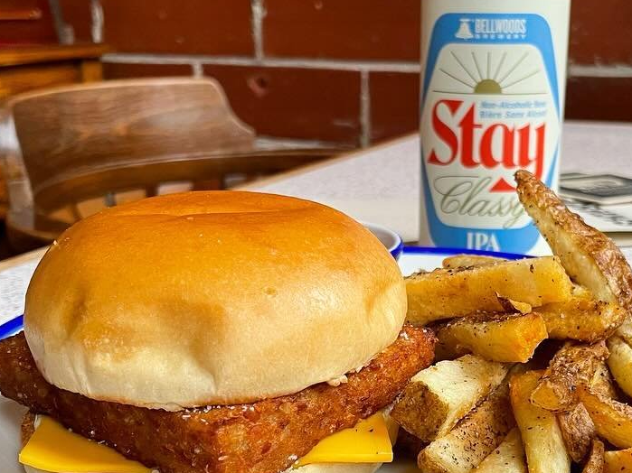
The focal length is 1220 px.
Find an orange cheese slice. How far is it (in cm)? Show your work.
Location: (110, 459)
Opposite edges: (20, 454), (391, 444)
Apparent span = √((391 - 20)² + (454 - 444)²) = 371 px
Real span ≈ 10.9 cm
Distance = focal length × real span / apparent span = 1220 × 10.9 / 371 = 35.8 cm
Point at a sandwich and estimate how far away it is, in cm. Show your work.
Location: (210, 364)
Opposite edges: (22, 406), (405, 317)
Apparent span = √((405 - 22)² + (406 - 317)²) = 393 px
Real span ≈ 11.3 cm
Distance = focal length × real span / apparent span = 1220 × 11.3 / 393 = 35.1 cm
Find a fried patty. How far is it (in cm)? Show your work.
Location: (217, 429)
Opposite edges: (3, 394), (432, 358)
Apparent span = √((432 - 3)² + (394 - 358)²) = 431 px
Real span ≈ 12.4 cm
Distance = focal length × real span / apparent span = 1220 × 12.4 / 431 = 35.1 cm
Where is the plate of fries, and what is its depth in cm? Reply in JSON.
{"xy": [482, 452], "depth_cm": 36.3}
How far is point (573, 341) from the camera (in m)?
0.385
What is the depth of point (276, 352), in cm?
34.8
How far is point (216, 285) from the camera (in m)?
0.349
